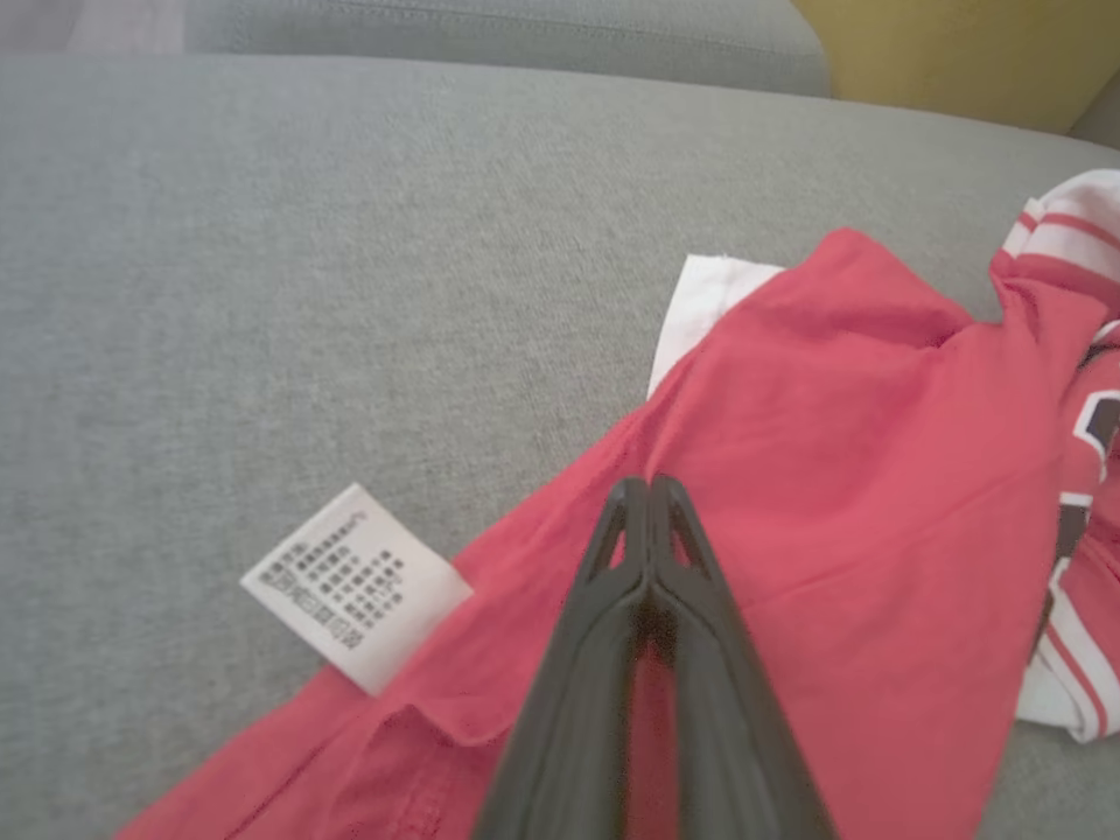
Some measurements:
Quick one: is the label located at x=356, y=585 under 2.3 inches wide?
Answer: Yes.
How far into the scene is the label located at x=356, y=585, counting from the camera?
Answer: 4.1 inches.
